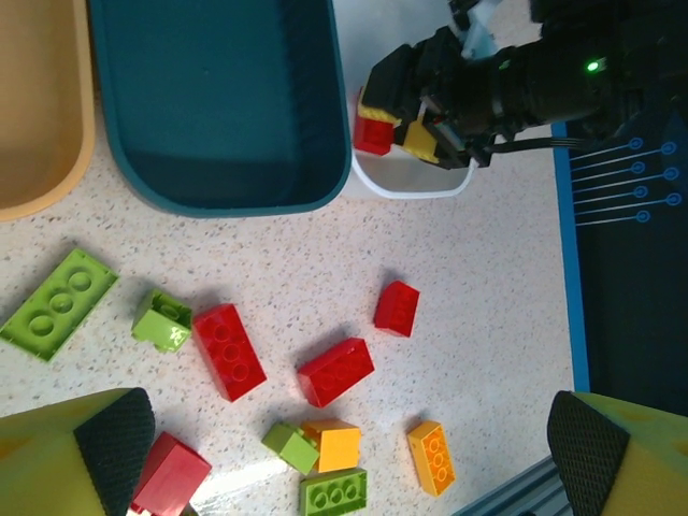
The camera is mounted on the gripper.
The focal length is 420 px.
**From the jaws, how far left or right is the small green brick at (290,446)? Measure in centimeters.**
4.3 cm to the left

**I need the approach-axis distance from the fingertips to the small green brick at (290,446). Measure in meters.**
0.144 m

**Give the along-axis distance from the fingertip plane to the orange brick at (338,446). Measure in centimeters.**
16.2 cm

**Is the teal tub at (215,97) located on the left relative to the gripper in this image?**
yes

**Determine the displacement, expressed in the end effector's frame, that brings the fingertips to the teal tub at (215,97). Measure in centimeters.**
10.7 cm to the left; 3.6 cm up; 27.7 cm forward

